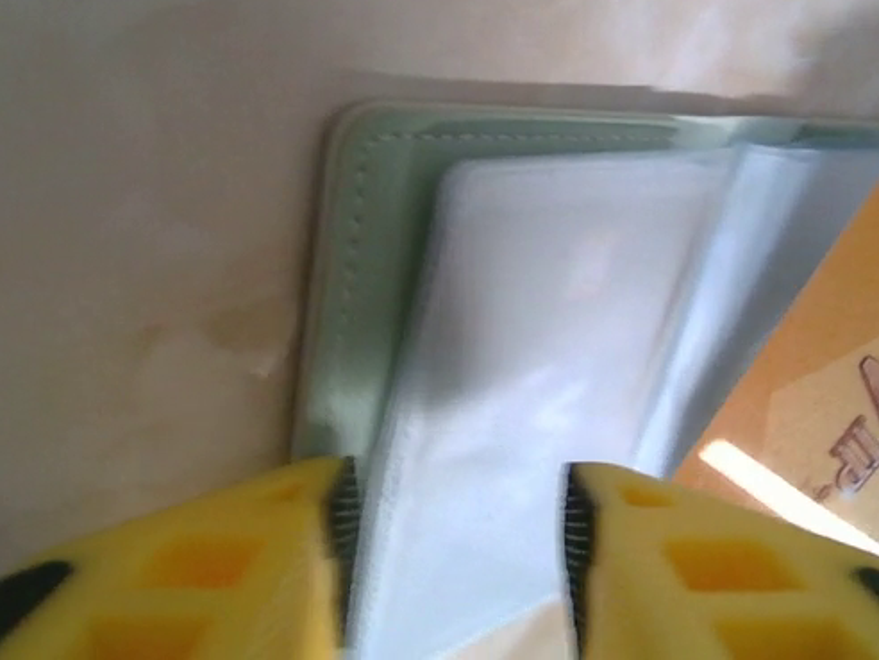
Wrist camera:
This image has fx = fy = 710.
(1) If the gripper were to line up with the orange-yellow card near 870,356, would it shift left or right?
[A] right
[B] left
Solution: [A]
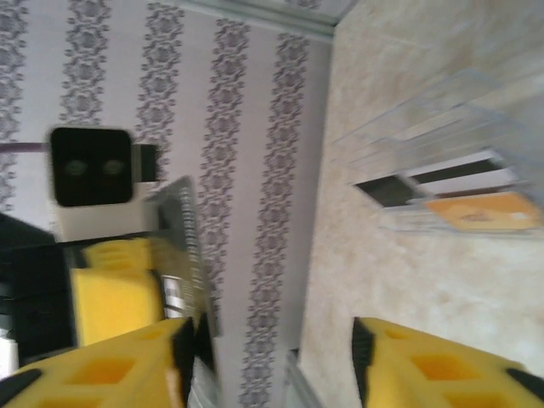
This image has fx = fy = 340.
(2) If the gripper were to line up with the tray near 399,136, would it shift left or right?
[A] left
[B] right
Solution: [B]
